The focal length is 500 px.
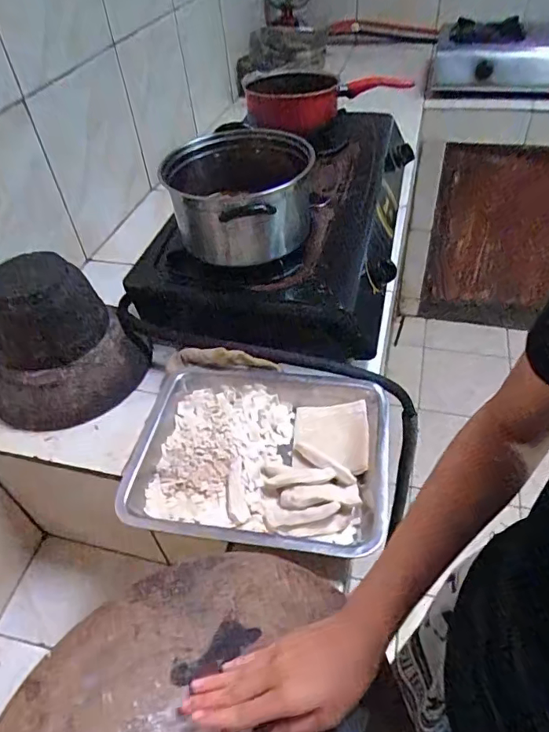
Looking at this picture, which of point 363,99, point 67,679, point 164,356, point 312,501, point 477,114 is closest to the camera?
point 67,679

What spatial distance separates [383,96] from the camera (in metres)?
1.116

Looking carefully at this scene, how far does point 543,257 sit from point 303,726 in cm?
178.9

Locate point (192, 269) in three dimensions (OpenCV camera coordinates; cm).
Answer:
(-11.7, -13.9, 71.2)

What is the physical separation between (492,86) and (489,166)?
23.5cm

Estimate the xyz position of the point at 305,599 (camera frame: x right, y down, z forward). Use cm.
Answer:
(3.0, 22.0, 46.9)

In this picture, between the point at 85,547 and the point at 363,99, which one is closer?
the point at 85,547

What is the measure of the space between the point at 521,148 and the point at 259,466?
1.498m

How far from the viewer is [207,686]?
0.410 m

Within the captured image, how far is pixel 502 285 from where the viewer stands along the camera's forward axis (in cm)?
185.7

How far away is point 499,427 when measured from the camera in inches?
16.01

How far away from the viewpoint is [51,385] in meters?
0.686

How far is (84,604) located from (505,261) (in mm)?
1704

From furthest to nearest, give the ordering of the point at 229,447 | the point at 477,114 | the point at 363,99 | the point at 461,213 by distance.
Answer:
the point at 461,213 → the point at 477,114 → the point at 363,99 → the point at 229,447

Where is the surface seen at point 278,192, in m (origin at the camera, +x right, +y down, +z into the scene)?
(0.005, -0.218, 0.626)

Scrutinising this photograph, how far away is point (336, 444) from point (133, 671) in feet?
1.082

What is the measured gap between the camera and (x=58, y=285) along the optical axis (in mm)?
689

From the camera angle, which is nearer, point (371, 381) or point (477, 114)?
point (371, 381)

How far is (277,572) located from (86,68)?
3.350 feet

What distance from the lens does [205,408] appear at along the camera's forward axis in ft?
2.242

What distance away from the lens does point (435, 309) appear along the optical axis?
201.2cm

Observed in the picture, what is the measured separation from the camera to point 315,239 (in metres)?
0.767
